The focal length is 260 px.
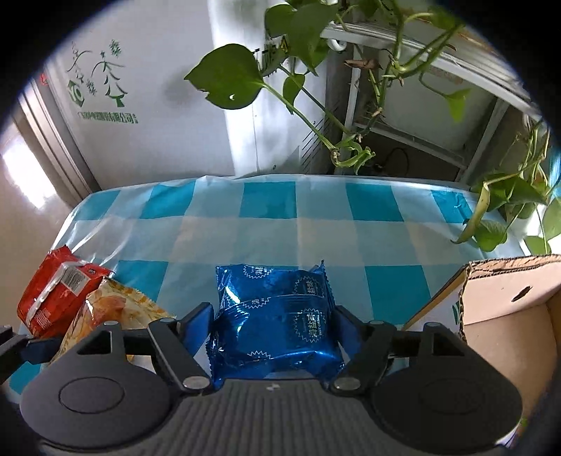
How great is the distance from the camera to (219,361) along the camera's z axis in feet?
0.37

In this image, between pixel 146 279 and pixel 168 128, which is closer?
pixel 146 279

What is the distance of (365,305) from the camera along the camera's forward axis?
0.18 meters

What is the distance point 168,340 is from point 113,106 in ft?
1.17

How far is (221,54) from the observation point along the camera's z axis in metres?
0.14

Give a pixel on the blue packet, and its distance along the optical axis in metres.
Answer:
(275, 316), 0.119 metres

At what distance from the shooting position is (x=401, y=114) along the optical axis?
390mm

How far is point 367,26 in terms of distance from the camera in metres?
0.15

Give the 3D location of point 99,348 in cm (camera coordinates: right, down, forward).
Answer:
(-5.7, 3.6, 6.7)

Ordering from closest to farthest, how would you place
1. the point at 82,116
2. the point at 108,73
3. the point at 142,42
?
the point at 142,42
the point at 108,73
the point at 82,116

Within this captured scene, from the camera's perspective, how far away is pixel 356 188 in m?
0.27

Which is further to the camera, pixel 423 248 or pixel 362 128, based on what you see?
pixel 362 128

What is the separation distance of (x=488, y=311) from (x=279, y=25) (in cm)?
29.4

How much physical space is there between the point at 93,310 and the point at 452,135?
0.54 m

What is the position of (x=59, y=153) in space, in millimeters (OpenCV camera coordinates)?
(-550, -225, 478)

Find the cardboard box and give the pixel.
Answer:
[505,316]

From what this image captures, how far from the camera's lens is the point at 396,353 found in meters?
0.08

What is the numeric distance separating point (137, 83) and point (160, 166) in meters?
0.13

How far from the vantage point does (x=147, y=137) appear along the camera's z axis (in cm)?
30.4
